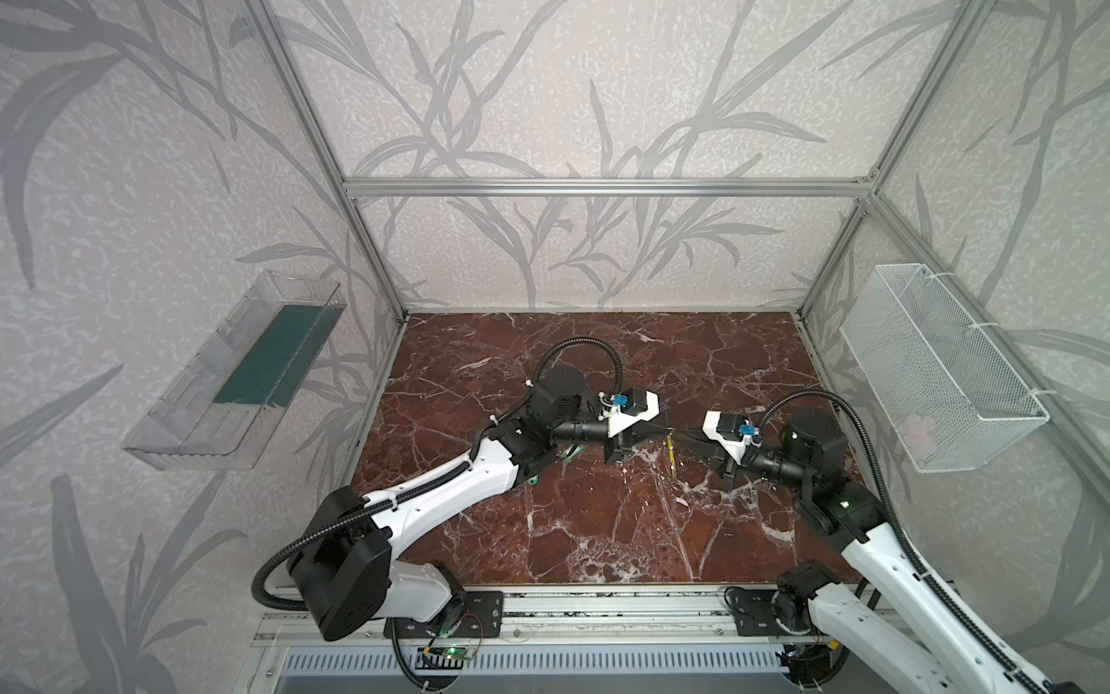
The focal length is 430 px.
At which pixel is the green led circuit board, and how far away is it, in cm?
(452, 656), 71.3 cm
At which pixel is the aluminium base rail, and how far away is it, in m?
(675, 615), 0.769 m
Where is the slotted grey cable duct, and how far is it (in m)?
(292, 663), 0.712 m
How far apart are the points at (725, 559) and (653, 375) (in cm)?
45.0
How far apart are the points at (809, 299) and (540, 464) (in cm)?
100.9
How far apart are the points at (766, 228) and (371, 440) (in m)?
1.091
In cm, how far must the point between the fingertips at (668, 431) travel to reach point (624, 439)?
9.4
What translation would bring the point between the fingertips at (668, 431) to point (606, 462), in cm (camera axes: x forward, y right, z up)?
-2.3, -10.0, -4.3
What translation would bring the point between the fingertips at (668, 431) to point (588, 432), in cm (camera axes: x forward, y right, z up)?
-4.3, -12.7, 0.6
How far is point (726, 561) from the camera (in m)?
0.818
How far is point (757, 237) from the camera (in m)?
1.103
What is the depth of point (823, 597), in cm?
63.2
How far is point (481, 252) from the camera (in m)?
1.128
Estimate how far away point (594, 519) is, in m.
0.869
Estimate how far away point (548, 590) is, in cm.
79.4
